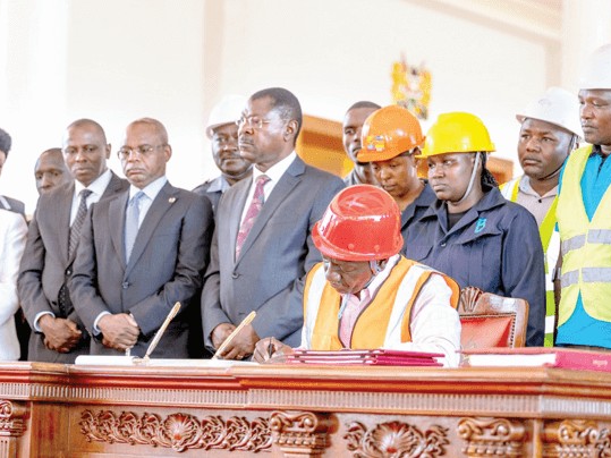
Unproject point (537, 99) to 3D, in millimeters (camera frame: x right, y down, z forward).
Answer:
(1098, -613, 10680)

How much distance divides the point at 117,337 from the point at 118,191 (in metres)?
1.77

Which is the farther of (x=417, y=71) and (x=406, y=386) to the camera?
(x=417, y=71)

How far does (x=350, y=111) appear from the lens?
11.2m

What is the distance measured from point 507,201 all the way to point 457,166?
0.24m

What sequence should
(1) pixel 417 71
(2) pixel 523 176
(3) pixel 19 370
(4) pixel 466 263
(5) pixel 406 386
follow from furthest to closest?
(1) pixel 417 71 → (2) pixel 523 176 → (4) pixel 466 263 → (3) pixel 19 370 → (5) pixel 406 386

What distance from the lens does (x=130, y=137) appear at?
10292mm

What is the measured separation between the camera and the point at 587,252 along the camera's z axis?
858 centimetres

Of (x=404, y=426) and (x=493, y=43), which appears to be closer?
(x=404, y=426)

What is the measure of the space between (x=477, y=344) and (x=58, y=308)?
3791 millimetres

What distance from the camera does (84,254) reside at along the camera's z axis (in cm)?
1007

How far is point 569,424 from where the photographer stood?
461 centimetres

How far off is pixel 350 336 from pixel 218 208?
3498mm

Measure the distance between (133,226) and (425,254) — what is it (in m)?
1.78

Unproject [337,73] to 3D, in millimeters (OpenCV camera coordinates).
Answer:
(287, -1408, 20452)

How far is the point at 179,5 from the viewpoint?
18176 millimetres

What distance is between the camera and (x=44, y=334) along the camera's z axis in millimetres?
10120

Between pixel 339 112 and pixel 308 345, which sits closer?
pixel 308 345

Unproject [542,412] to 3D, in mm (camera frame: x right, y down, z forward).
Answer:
(473, 366, 4514)

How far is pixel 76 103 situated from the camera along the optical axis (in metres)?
16.7

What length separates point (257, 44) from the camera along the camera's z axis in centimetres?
1901

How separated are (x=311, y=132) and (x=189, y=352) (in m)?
10.4

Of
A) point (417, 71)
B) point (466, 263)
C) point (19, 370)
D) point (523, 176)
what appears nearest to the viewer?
point (19, 370)
